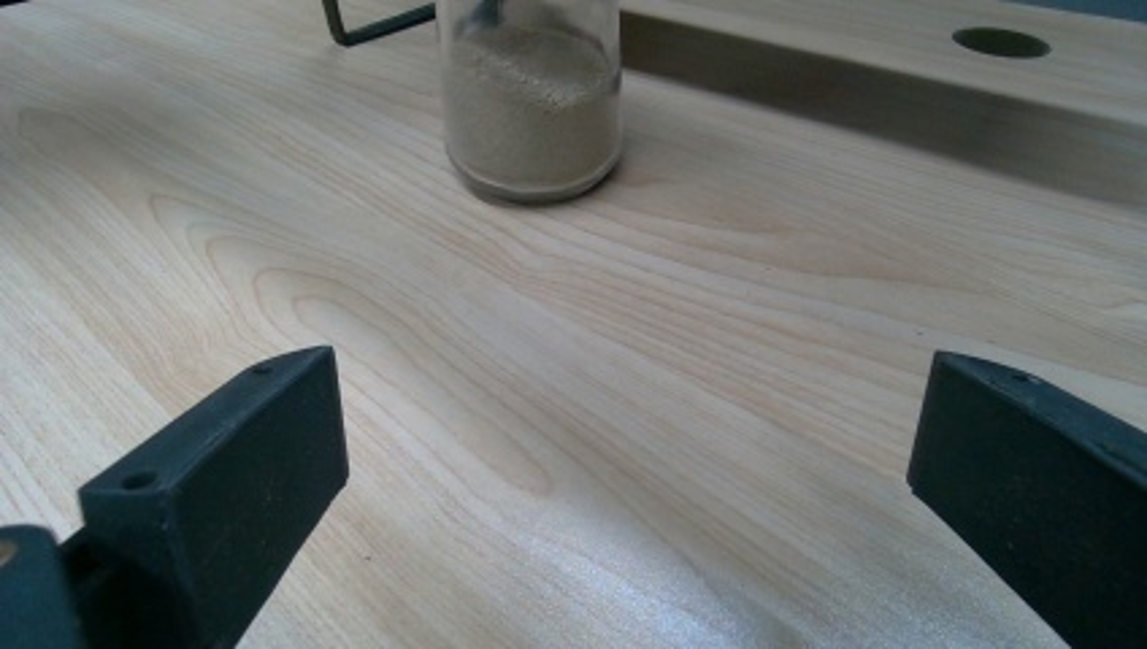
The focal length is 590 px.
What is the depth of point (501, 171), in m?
0.181
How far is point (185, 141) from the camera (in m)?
0.223
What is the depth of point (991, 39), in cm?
28.8
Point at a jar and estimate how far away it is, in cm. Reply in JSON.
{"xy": [534, 101], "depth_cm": 17.0}
